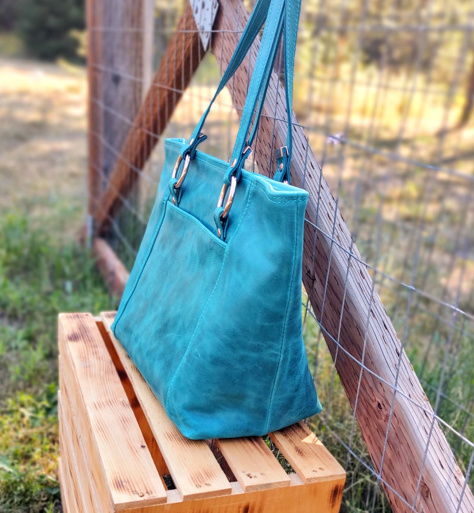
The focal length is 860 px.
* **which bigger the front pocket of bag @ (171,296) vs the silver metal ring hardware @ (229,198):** the front pocket of bag
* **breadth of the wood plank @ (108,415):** 7 cm
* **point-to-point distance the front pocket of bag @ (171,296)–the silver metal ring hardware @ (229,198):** 17 cm
